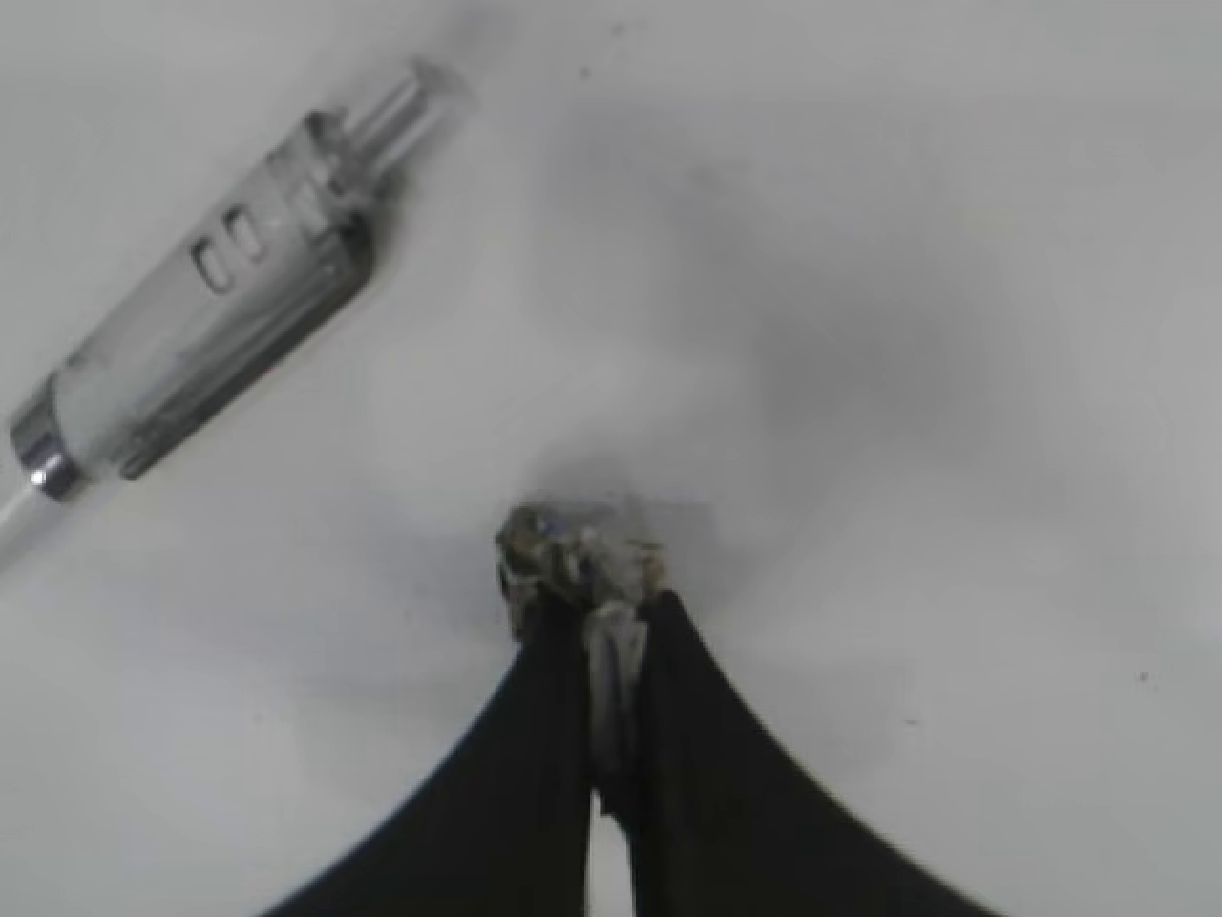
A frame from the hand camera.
| the grey pen located at x=212, y=365 length | 6.5 cm |
| the grey pen located at x=212, y=365 width estimate | 1.6 cm |
